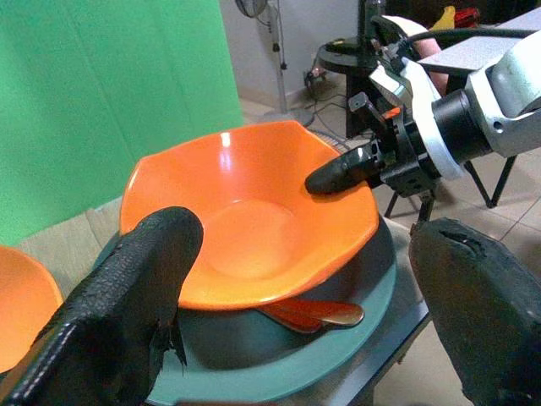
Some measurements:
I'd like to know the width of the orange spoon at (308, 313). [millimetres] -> I'd put it at 20mm.
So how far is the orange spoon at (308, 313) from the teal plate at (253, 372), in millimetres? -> It comes to 50mm.
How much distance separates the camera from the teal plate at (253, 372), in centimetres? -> 21.4cm.
